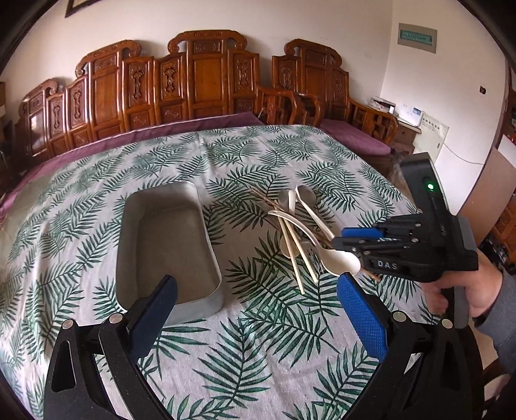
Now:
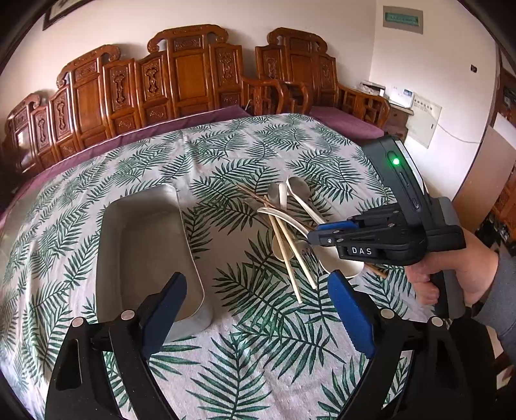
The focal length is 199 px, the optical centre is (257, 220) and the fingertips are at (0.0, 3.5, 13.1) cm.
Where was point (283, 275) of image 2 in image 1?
[288, 271]
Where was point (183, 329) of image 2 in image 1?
[196, 311]
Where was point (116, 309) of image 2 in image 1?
[131, 292]
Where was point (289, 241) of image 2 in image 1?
[295, 242]
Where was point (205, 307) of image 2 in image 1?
[218, 292]
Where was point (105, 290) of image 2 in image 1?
[123, 273]
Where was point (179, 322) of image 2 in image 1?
[193, 304]
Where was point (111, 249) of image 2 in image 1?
[129, 237]
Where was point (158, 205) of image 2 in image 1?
[177, 200]
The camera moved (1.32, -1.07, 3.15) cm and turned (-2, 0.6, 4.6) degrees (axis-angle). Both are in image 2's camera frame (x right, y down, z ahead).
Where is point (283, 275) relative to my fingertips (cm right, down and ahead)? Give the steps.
In image 1: (288, 271)
Lens distortion: small
With the camera's turn undone = (288, 271) rotated by (2, -0.6, -4.6) degrees = (289, 261)
Parallax in y = 261 − 275 = -14 px
Pixels from centre = 261 − 220 = 41 px
Depth = (focal length × move down − pixels from centre × move ahead) ÷ parallax = (199 × (-1.07) − 41 × 3.15) ÷ (-14) = (-212.93 − 129.15) ÷ (-14) = -342.08 ÷ (-14) = 24.4 cm
Right of the camera ≈ 3.3 cm
Down from the camera ≈ 7.0 cm
From the fingertips = (right, down, depth) − fingertips = (3.3, 7.0, 24.4) − (0.0, 3.5, 13.1) = (3.3, 3.5, 11.3) cm
Between the fingers? no
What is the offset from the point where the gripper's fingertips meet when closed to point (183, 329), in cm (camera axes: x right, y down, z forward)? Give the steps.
In image 1: (196, 311)
Lens distortion: too large to triangulate
Estimated depth ≈ 15.6 cm
Right of the camera ≈ -6.9 cm
Down from the camera ≈ 10.2 cm
From the fingertips = (right, down, depth) − fingertips = (-6.9, 10.2, 15.6) − (0.0, 3.5, 13.1) = (-6.9, 6.7, 2.5) cm
Between the fingers? no
